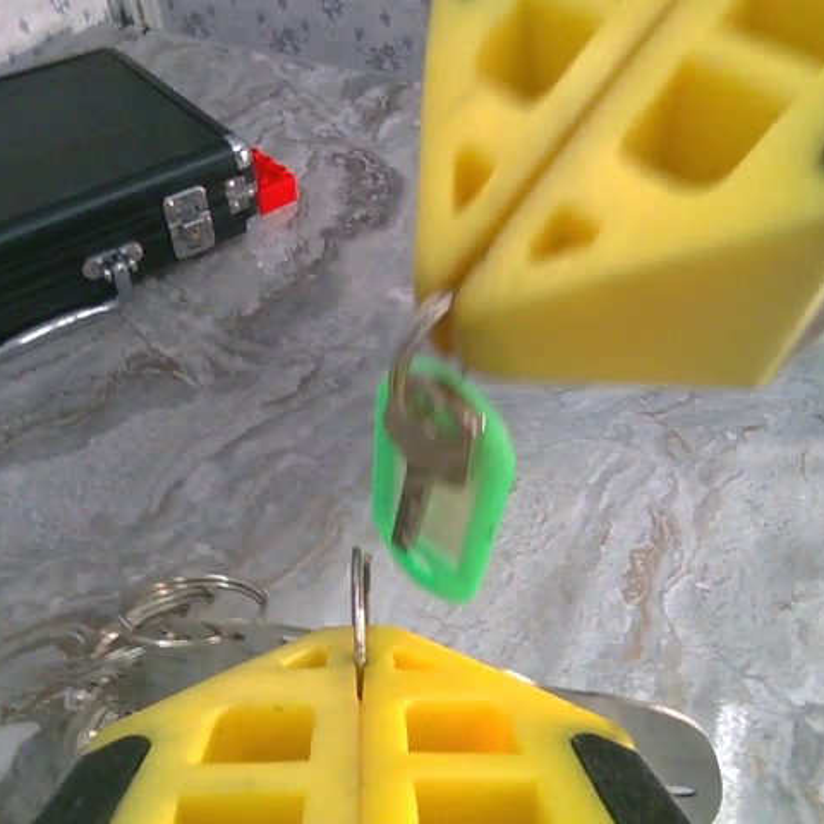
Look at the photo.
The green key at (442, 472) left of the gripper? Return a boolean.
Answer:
False
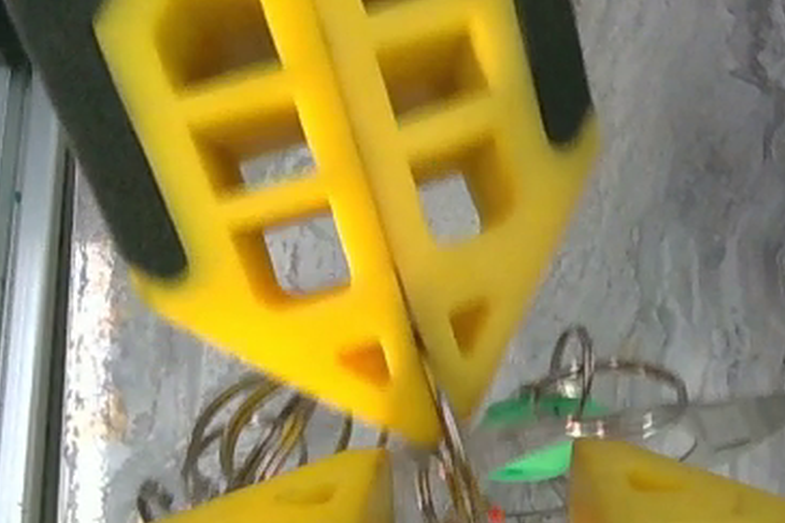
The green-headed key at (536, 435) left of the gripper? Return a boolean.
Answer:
False
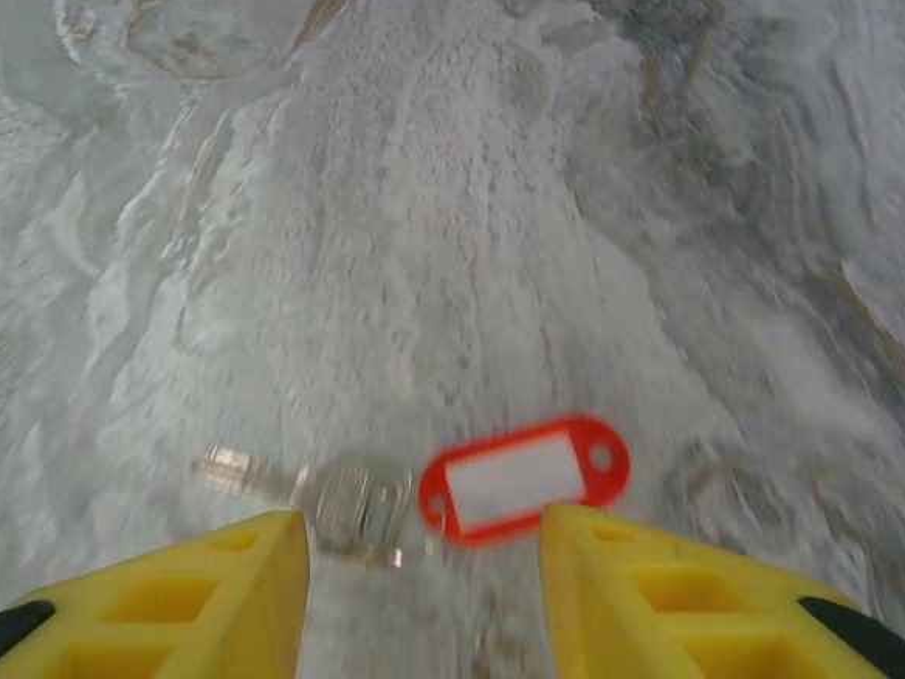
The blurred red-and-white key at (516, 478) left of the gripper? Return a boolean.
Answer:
False
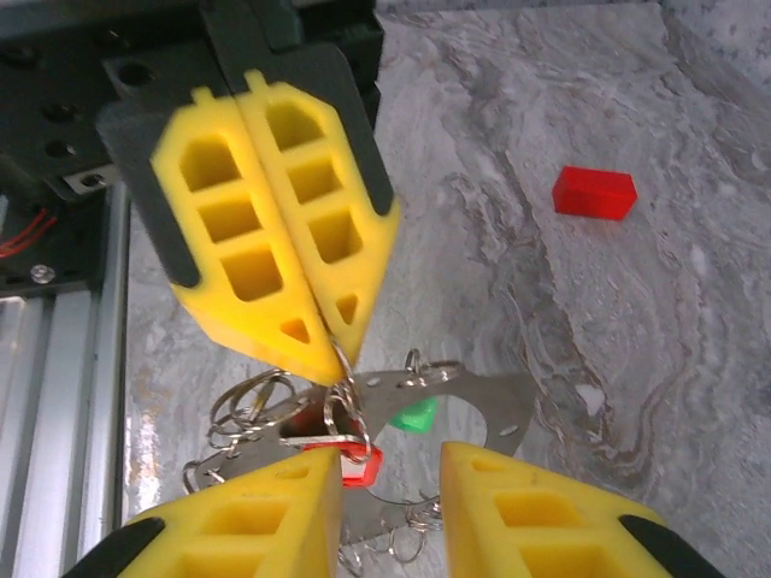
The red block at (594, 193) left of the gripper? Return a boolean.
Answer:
False
